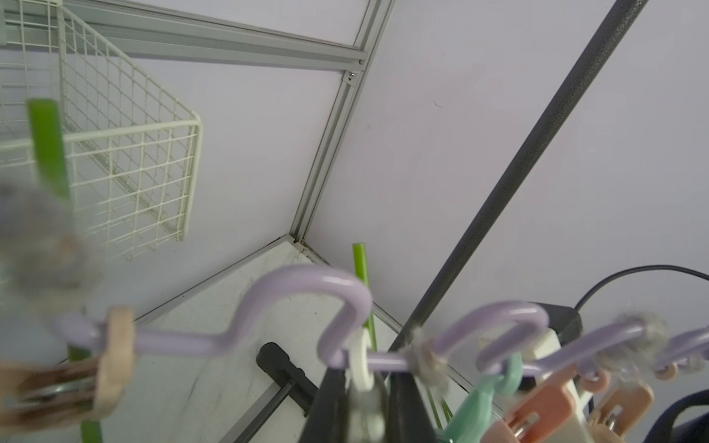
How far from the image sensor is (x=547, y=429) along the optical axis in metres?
0.15

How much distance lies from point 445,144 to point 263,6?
0.34 metres

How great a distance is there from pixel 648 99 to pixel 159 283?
0.72 meters

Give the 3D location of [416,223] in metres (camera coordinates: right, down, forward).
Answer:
(0.122, 0.002, 0.639)

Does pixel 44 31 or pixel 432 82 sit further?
pixel 432 82

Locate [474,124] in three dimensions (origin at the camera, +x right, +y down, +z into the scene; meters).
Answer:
(0.199, -0.152, 0.525)

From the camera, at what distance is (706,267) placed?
432 millimetres

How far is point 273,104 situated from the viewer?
1.595 ft

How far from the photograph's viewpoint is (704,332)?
0.14 m

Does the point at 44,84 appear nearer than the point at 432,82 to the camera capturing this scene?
Yes

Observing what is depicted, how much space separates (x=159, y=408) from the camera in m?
0.43

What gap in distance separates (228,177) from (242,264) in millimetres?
203

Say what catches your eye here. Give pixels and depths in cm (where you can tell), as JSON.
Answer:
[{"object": "clothes hanger", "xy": [311, 276]}, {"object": "white clip", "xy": [360, 366], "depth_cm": 8.3}]

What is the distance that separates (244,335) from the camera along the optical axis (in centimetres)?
8.4

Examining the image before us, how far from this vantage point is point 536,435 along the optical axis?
0.503 feet

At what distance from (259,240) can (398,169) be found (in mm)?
313

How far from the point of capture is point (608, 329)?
0.10 meters

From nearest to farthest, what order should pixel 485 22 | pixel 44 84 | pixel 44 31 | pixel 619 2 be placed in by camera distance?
pixel 619 2 < pixel 44 31 < pixel 44 84 < pixel 485 22
